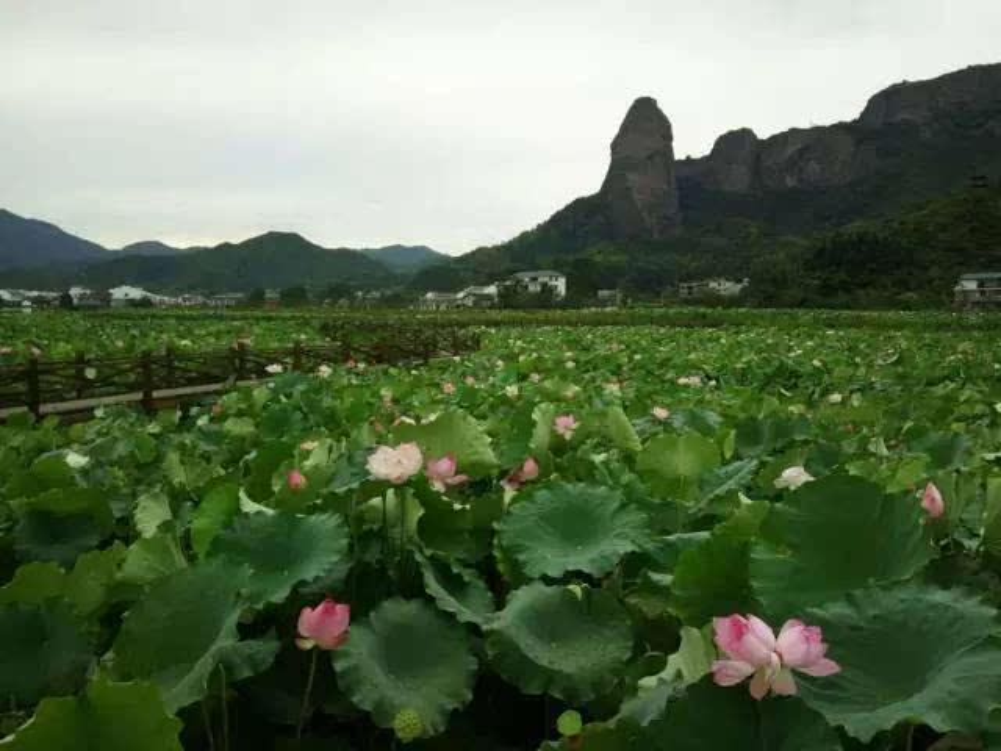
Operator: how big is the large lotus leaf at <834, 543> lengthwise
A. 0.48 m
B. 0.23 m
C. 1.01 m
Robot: A
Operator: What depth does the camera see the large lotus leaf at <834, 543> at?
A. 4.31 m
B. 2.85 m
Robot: B
